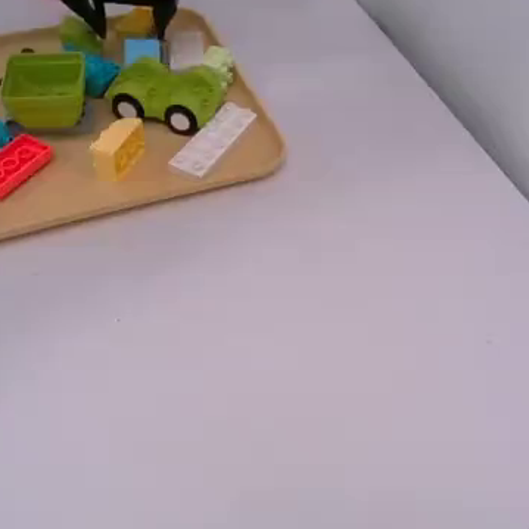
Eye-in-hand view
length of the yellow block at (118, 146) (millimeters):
55
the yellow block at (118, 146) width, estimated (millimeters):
34
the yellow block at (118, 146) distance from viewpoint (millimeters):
449
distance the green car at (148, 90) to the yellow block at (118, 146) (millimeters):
85
